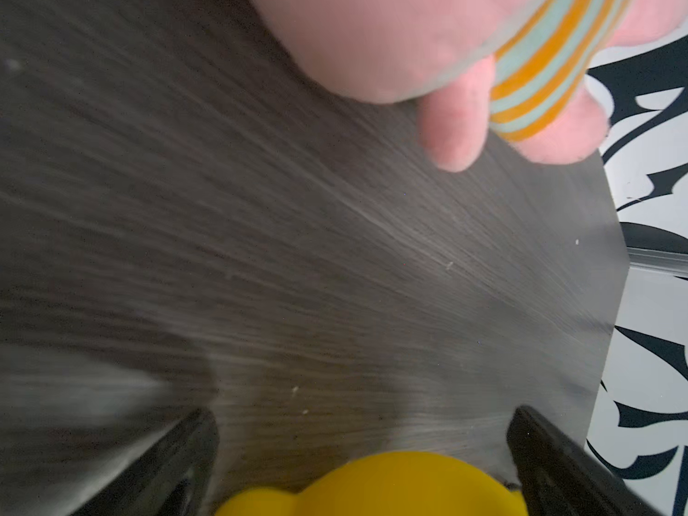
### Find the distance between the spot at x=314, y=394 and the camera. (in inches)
around 5.4 inches

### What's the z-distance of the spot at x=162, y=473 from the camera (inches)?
around 3.0 inches

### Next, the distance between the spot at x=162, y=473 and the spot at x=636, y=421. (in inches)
around 33.0 inches

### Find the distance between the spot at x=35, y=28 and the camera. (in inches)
around 2.8 inches

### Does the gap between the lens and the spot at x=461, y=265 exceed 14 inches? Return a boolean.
false

